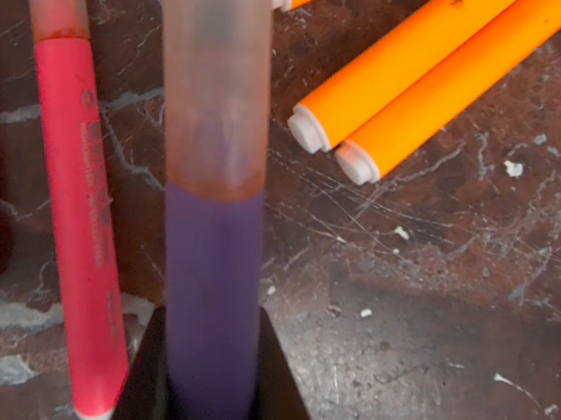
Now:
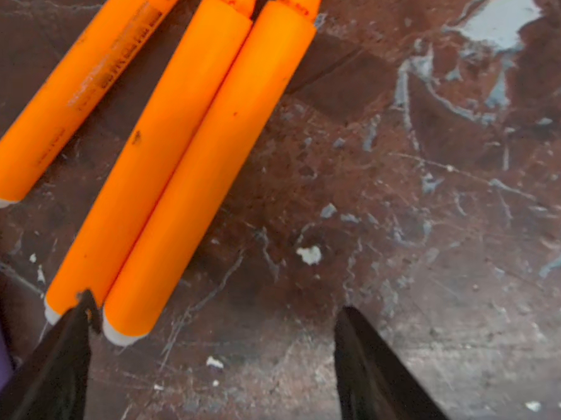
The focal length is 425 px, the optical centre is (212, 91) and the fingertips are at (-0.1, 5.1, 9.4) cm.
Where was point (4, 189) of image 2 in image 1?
out of view
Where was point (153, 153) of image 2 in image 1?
[465, 19]
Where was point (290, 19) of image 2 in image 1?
out of view
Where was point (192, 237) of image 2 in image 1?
[455, 108]
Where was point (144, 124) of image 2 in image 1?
out of view
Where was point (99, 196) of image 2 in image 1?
[392, 36]
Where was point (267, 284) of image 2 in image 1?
[471, 180]
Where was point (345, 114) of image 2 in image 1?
out of view
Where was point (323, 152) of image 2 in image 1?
[553, 91]
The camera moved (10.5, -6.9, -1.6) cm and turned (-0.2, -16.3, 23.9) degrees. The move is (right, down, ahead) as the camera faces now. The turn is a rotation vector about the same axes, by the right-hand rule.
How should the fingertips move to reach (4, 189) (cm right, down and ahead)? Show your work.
Match in image 1: out of view, so can't triangulate
Depth by eye ≈ 12.5 cm
Right of the camera ≈ -6.1 cm
Down from the camera ≈ 2.7 cm
From the fingertips = (right, down, depth) − fingertips = (-6.1, 2.7, 12.5) − (-0.1, 5.1, 9.4) = (-6.0, -2.4, 3.1) cm
Between the fingers? no
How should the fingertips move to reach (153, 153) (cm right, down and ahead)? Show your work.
Match in image 1: (465, 19)
Lens distortion: small
Corrected for the turn = (465, 19) rotated by (0.2, 16.3, -23.9) degrees = (594, -148)
Shift in x = 594 − 153 = 441 px
Pixels from centre = 594 − 212 = 382 px
Depth = (focal length × move right − pixels from centre × move ahead) / shift = (425 × 10.5 − 382 × (-1.6)) / 441 = (4462.5 − (-611.2)) / 441 = 5073.7 / 441 = 11.5 cm
Right of the camera = (x − centre x) × depth / focal length = (153 − 212) × 11.5 / 425 = -1.6 cm
Down from the camera = (y − centre y) × depth / focal length = (153 − 91) × 11.5 / 425 = 1.7 cm
From the fingertips = (right, down, depth) − fingertips = (-1.6, 1.7, 11.5) − (-0.1, 5.1, 9.4) = (-1.5, -3.4, 2.1) cm
Between the fingers? no
